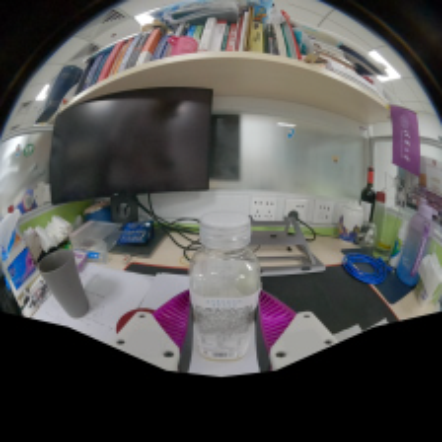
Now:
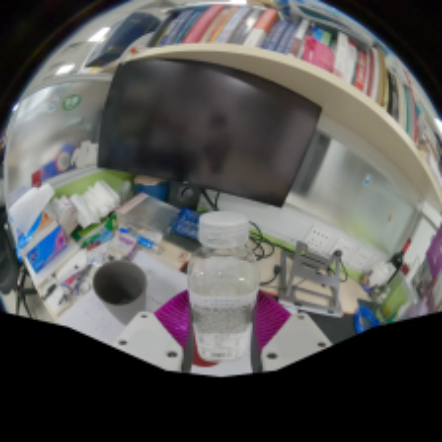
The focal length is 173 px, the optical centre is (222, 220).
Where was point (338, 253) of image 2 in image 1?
[293, 214]
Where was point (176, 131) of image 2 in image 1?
[100, 153]
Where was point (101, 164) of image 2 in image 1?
[54, 200]
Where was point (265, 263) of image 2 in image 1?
hidden
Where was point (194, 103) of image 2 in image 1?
[109, 127]
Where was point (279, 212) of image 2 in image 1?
[212, 195]
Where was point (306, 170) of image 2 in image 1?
[224, 150]
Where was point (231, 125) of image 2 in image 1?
[140, 133]
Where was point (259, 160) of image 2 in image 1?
[171, 153]
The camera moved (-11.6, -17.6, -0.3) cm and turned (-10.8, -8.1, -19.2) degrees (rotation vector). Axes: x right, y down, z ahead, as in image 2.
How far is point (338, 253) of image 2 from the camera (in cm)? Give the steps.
Match in image 1: (293, 214)
Lens distortion: too large to triangulate
Depth ~ 62.3 cm
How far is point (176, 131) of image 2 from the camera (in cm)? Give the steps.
Match in image 1: (100, 153)
Lens distortion: too large to triangulate
Depth ~ 44.9 cm
